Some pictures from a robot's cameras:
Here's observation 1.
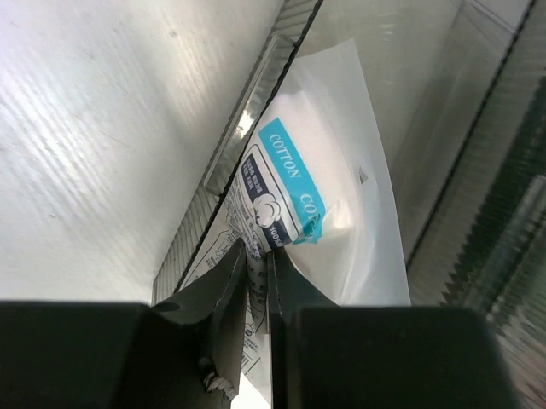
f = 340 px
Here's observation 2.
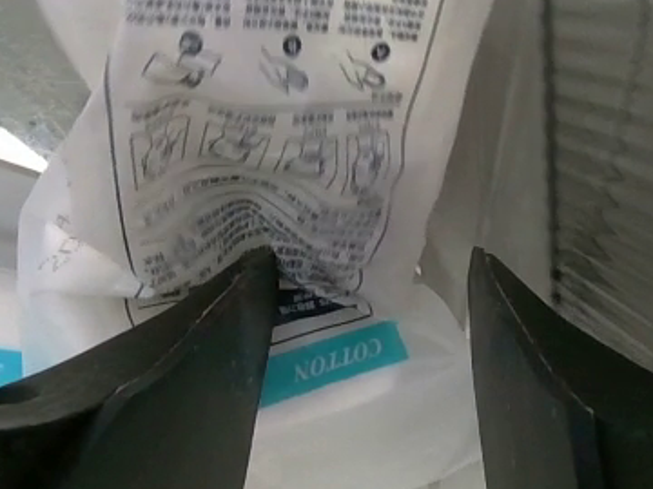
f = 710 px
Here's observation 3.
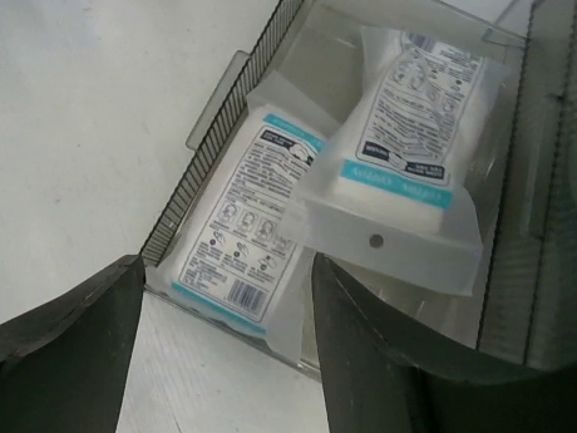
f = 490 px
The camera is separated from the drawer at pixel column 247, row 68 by 0.32 m.
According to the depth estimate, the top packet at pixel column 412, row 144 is 0.28 m from the camera.
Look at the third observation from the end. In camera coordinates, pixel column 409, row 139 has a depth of 0.22 m.
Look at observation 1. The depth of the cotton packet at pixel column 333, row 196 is 0.11 m.
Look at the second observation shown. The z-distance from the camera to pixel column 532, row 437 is 0.08 m.
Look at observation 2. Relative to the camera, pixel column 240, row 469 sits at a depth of 0.12 m.
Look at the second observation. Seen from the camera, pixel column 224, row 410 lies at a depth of 0.11 m.
